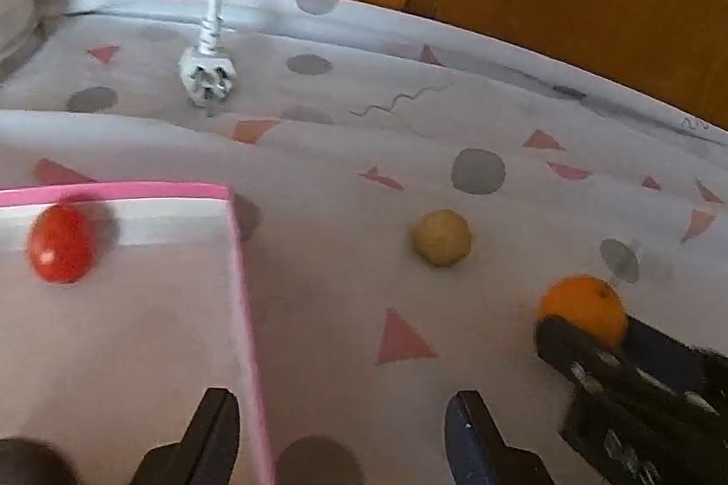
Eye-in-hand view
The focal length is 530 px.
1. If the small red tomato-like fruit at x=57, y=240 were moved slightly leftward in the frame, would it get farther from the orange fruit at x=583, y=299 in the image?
yes
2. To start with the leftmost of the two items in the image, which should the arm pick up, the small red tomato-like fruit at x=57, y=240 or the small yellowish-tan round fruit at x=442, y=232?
the small red tomato-like fruit
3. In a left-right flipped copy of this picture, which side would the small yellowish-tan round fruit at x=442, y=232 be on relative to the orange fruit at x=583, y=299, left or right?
right
